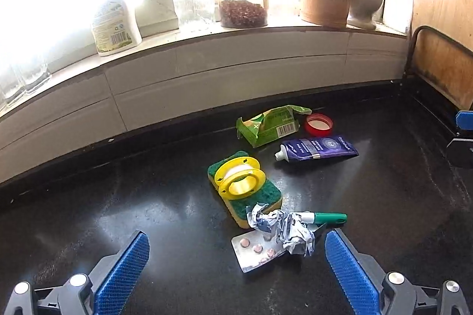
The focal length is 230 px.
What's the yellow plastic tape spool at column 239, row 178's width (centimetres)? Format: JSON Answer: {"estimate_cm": 4.9}
